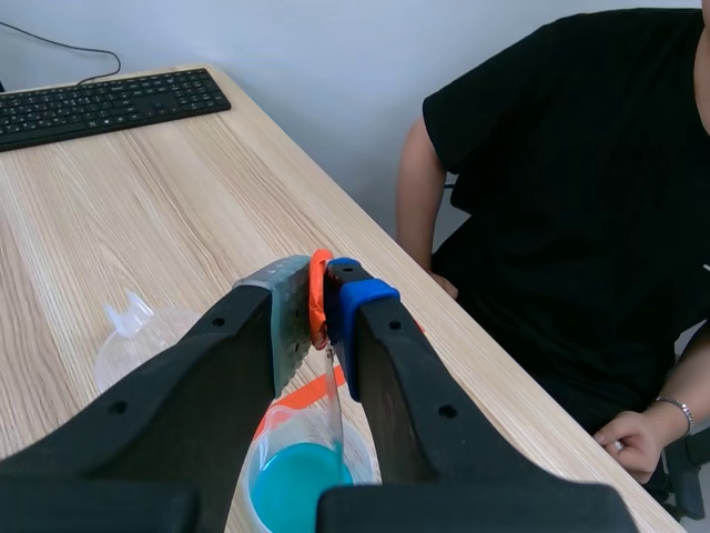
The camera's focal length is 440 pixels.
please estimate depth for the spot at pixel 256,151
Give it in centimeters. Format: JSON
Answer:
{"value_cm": 66.9}
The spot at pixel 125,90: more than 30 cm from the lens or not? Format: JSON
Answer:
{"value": true}
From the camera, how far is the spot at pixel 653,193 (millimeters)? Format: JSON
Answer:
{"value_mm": 522}
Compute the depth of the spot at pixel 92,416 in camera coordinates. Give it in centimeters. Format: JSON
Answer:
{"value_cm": 6.1}
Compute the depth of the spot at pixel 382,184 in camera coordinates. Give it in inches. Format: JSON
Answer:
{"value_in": 38.8}
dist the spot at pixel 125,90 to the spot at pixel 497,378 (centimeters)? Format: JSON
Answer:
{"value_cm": 69.4}
